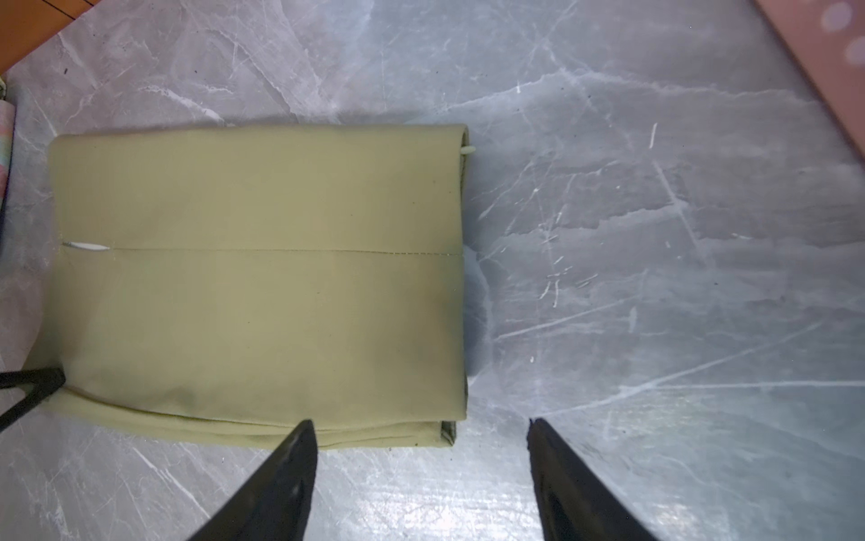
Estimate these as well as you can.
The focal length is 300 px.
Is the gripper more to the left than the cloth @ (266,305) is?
no
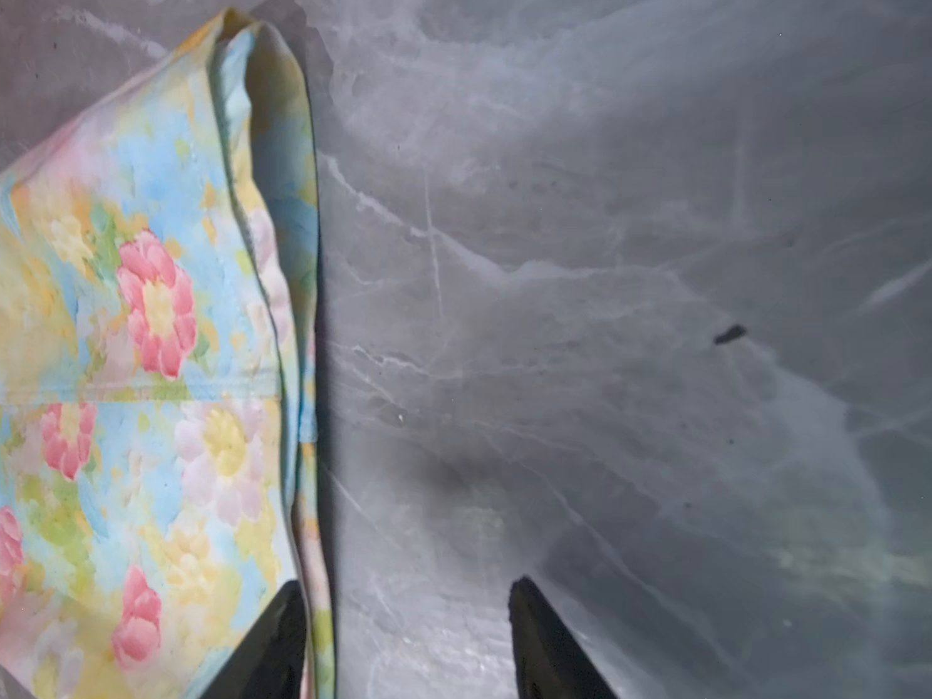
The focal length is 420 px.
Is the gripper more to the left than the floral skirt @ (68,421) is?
no
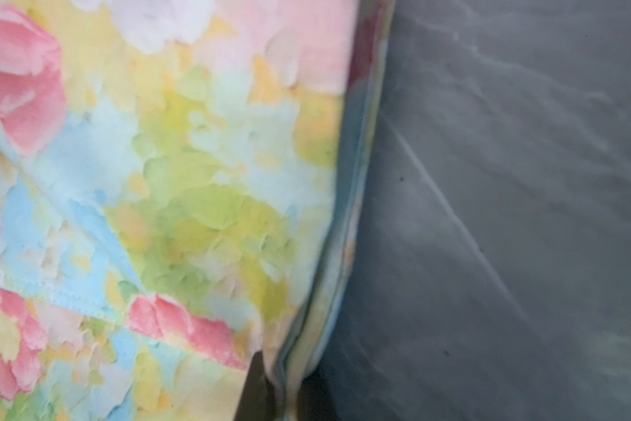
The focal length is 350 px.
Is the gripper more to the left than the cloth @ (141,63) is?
no
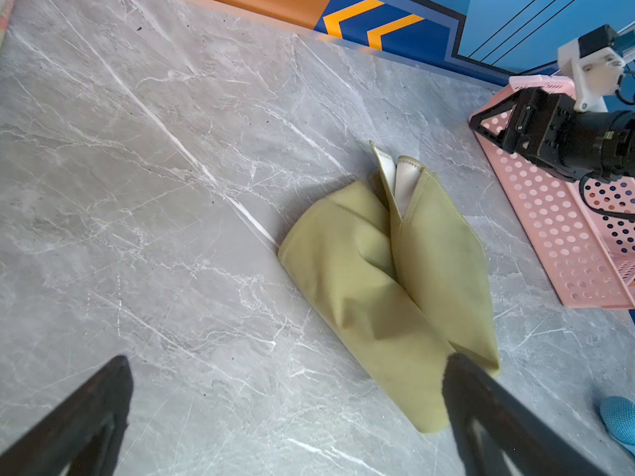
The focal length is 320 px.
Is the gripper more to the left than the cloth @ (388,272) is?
yes
